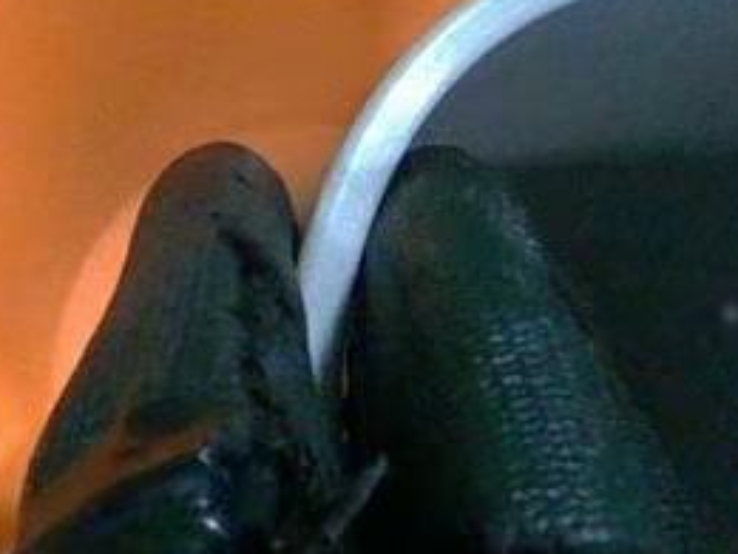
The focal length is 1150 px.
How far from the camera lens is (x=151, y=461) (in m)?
0.061

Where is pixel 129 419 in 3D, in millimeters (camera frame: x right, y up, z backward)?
(-13, -8, -64)

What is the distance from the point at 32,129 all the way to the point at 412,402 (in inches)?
3.09

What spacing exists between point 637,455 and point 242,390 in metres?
0.022

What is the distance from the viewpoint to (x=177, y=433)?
6.2 centimetres

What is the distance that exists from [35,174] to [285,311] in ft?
0.235

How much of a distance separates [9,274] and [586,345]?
3.27 inches

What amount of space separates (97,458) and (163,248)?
0.018 metres

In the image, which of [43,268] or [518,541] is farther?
[43,268]

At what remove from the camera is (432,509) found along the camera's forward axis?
66 mm

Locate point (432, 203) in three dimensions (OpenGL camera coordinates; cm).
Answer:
(0.4, 0.5, -7.9)

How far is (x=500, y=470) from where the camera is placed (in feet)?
0.207

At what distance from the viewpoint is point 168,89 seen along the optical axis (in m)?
0.142

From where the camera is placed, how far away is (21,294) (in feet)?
0.446

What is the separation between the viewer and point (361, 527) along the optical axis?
7.5 cm

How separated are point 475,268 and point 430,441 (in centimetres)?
1.2

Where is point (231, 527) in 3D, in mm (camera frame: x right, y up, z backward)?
(-7, -12, -59)

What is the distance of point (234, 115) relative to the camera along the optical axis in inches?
5.77

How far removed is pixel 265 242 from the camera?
0.077 m
